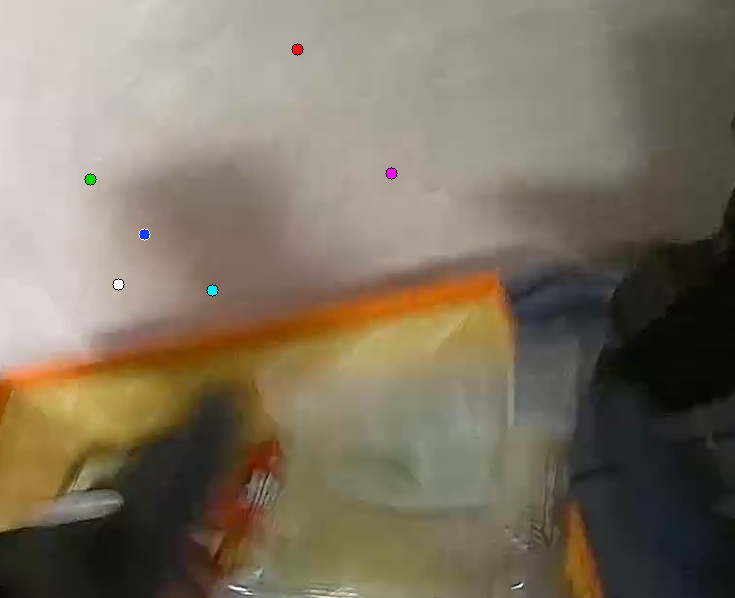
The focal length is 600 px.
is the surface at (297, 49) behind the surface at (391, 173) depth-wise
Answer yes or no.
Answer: no
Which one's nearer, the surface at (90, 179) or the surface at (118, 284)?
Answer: the surface at (90, 179)
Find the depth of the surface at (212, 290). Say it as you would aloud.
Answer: forty-three centimetres
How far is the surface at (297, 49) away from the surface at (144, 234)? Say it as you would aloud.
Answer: seventeen centimetres
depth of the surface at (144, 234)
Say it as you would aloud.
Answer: thirty-nine centimetres
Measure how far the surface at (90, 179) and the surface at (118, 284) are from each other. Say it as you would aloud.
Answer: nine centimetres
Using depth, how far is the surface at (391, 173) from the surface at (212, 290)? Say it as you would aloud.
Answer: sixteen centimetres
